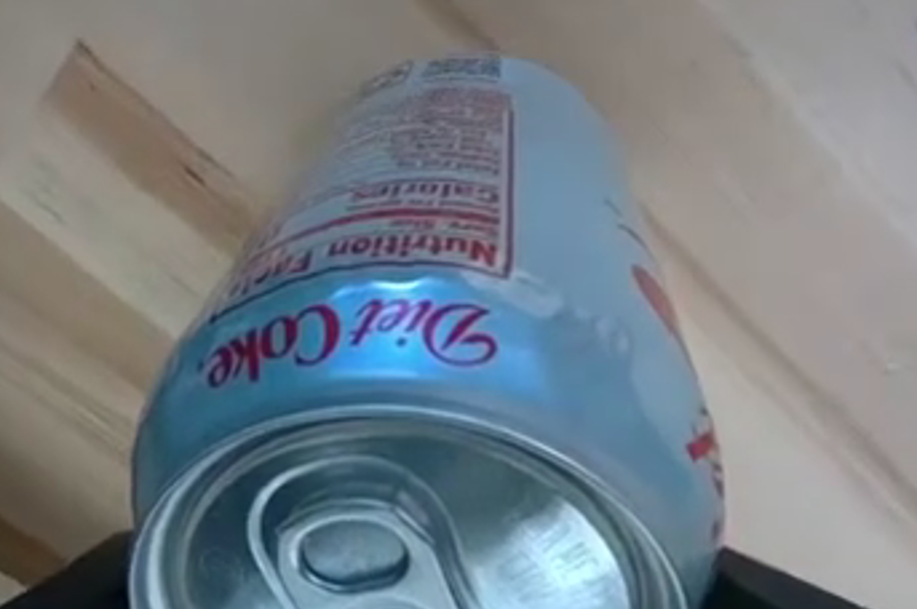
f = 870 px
to get to the Diet Coke can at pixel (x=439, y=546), which way does the gripper go and how far on each axis
[inches] right by 0.0 / up by 0.5 / back by 0.7
